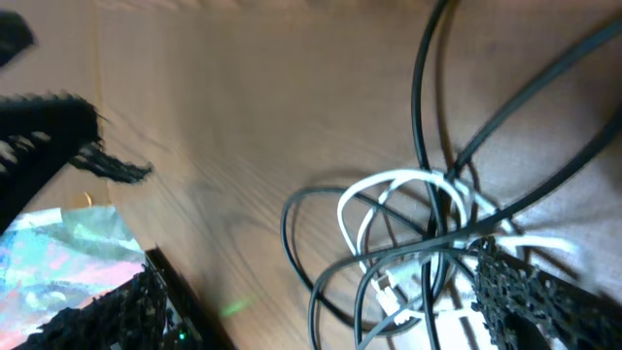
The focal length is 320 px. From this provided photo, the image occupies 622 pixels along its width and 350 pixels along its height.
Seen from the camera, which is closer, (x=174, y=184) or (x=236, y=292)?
(x=236, y=292)

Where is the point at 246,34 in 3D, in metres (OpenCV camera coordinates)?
(-0.053, -0.119, 0.269)

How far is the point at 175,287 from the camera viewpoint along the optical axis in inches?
18.60

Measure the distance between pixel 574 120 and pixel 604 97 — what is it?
0.01 m

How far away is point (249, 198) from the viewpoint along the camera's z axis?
0.30 meters

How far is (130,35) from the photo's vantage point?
19.62 inches

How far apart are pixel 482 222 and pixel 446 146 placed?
0.04m

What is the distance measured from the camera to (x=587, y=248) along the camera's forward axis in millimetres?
123

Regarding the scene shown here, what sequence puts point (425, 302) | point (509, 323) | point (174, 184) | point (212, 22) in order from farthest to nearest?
point (174, 184)
point (212, 22)
point (425, 302)
point (509, 323)

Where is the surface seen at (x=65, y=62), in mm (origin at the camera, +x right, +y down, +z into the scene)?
(-512, -234, 659)

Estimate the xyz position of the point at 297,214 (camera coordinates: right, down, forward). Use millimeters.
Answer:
(-8, 33, 253)

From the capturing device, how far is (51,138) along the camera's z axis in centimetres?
10.3

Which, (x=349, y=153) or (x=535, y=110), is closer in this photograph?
(x=535, y=110)

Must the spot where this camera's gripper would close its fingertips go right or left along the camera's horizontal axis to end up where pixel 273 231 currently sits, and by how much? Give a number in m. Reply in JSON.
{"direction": "left", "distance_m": 0.031}

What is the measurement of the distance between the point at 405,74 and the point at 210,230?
0.977 feet

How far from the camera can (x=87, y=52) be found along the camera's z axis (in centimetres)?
67.6

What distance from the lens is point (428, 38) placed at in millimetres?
153

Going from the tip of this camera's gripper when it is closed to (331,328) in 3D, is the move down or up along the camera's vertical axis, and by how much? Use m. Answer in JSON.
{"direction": "down", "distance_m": 0.084}

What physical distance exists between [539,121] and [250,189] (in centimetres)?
23.2

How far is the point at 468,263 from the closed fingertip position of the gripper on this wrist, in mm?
97

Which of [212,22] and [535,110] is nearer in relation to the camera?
[535,110]

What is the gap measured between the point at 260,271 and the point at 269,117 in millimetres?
150

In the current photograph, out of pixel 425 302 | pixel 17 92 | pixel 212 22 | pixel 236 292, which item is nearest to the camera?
pixel 425 302

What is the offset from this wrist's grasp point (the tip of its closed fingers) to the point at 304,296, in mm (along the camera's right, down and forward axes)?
(-3, 67, 166)

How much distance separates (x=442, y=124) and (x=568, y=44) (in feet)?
0.18

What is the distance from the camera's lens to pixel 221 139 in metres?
0.33

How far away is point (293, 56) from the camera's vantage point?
231 mm
